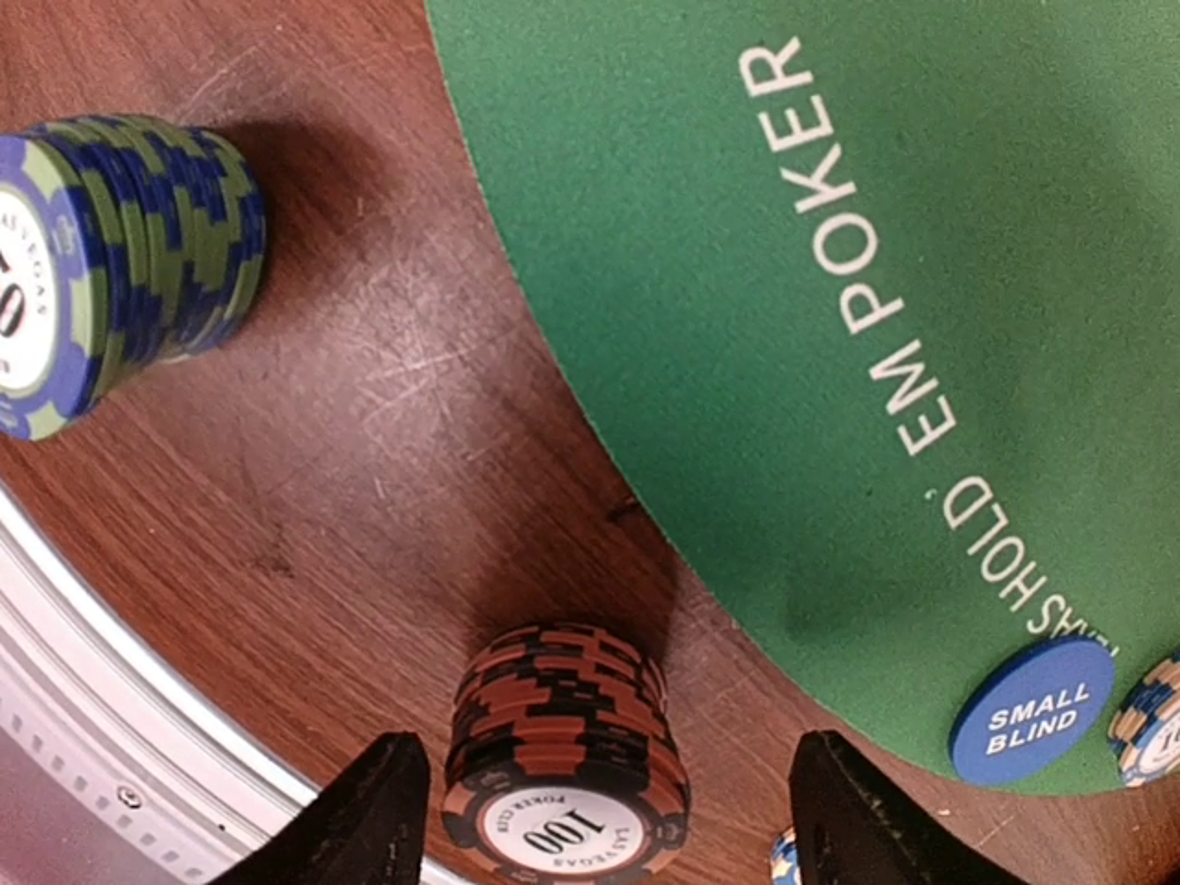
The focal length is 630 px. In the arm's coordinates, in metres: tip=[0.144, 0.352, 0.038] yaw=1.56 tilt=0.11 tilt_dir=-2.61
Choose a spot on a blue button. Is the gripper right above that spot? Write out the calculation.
Blue button: pixel (1035, 708)
Spot straight below the gripper: (609, 773)
Gap right in the picture ≈ 0.101 m
Gap up in the picture ≈ -0.018 m, ignoring height (the point only appears above the landing spot because of the viewpoint)
Picture right, in the arm's axes = (cos(yaw), sin(yaw)) = (cos(1.56), sin(1.56)) = (0.011, 1.000)
Picture up, in the arm's axes = (-sin(yaw), cos(yaw)) = (-1.000, 0.011)
Move = gap right × picture right + gap up × picture up = 0.101 × (0.011, 1.000) + (-0.018) × (-1.000, 0.011) = (0.019, 0.101) m
Goal = tip + move = (0.144, 0.352) + (0.019, 0.101) = (0.163, 0.453) m
Length of the move = √(0.019² + 0.101²) = 0.103 m
Lined up (within 0.02 m)? 0.103 ≥ 0.02, so no
